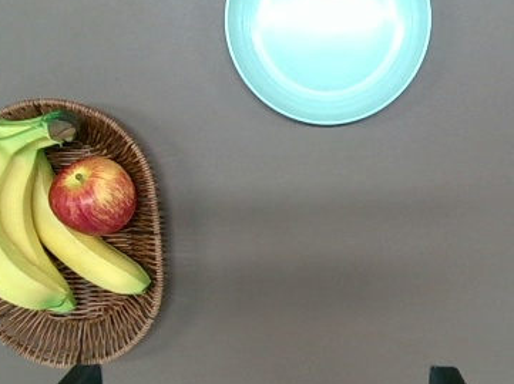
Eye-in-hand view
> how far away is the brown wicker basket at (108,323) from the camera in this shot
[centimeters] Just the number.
58.2
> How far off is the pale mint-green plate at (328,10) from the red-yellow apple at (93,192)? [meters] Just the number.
0.282
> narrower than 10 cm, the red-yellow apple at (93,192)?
yes
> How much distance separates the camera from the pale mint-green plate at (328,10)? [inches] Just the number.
21.3
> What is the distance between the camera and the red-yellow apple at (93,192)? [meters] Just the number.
0.504
